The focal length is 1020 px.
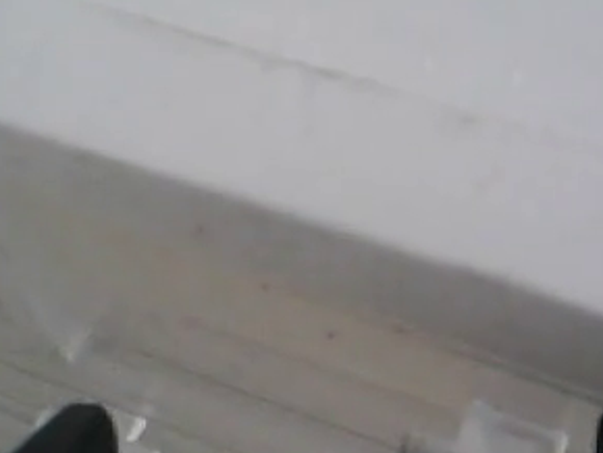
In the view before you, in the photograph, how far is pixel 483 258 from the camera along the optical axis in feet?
0.341

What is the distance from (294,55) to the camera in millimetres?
123

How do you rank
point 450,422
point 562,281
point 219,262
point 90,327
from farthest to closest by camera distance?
point 90,327
point 450,422
point 219,262
point 562,281

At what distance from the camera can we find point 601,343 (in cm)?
10.4

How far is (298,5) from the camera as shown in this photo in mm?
127

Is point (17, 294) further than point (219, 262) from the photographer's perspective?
Yes

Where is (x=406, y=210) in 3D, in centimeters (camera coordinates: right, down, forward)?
(1.1, -0.2, 10.8)

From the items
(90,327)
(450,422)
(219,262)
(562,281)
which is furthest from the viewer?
(90,327)

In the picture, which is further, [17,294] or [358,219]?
[17,294]

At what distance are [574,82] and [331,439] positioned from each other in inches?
3.54

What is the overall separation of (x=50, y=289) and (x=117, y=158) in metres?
0.071

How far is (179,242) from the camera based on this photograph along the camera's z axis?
0.126 meters

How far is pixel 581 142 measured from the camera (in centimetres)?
11.1

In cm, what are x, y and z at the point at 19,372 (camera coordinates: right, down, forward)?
(-6.3, 3.3, 23.6)

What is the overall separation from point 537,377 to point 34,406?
170 mm

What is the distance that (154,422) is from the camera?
0.719ft

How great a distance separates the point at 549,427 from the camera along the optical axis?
0.140 metres

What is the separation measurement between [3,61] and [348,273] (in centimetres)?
5.0

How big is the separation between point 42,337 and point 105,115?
9.7 cm

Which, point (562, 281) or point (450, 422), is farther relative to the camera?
point (450, 422)

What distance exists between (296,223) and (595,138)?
3.4cm

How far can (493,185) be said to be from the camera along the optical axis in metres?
0.109

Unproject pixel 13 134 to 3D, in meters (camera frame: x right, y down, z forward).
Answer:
(-0.034, -0.011, 0.123)
